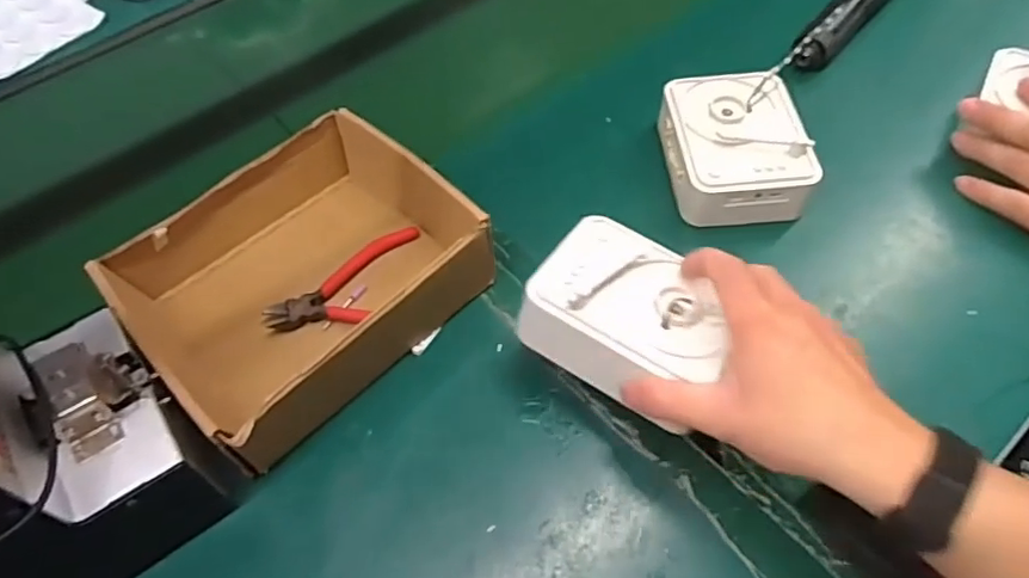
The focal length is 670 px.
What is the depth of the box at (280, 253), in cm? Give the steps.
Opposite edges: (167, 388), (433, 169)
Real span ≈ 24.4 cm
Span in the image = √((433 − 167)² + (388 − 169)²) = 345 px
Distance from the camera = focal length × real span ÷ span in the image = 670 × 24.4 ÷ 345 = 47.4 cm
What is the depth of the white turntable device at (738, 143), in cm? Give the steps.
Opposite edges: (662, 151), (815, 152)
Real span ≈ 12.3 cm
Span in the image = √((815 − 662)² + (152 − 151)²) = 153 px
Distance from the camera = focal length × real span ÷ span in the image = 670 × 12.3 ÷ 153 = 53.9 cm
